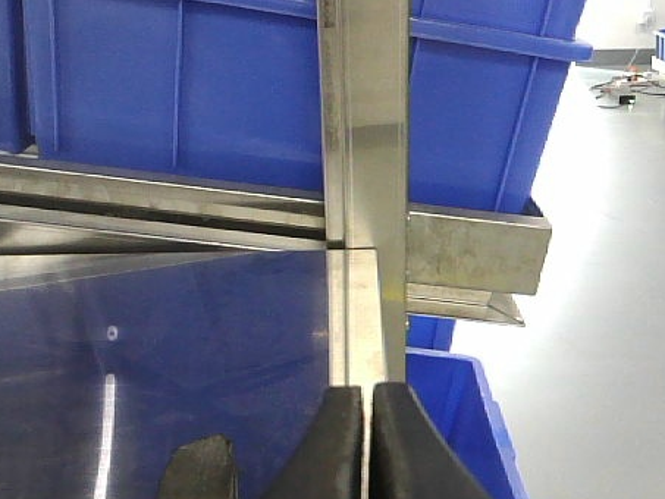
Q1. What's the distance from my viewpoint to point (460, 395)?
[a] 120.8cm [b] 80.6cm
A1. a

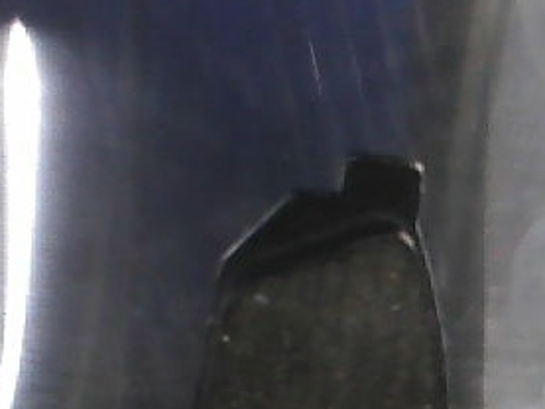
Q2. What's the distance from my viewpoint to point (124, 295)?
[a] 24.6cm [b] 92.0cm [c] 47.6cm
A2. a

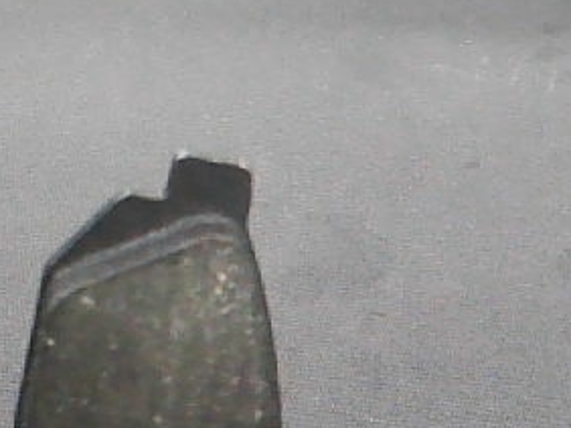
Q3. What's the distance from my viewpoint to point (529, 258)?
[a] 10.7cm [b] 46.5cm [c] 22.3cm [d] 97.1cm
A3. b

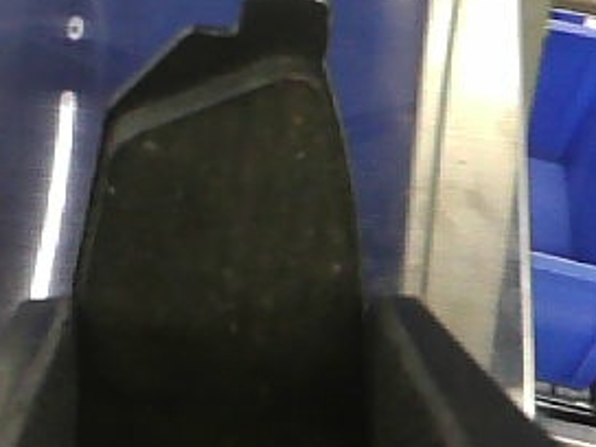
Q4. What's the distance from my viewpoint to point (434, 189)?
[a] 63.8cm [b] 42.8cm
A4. b

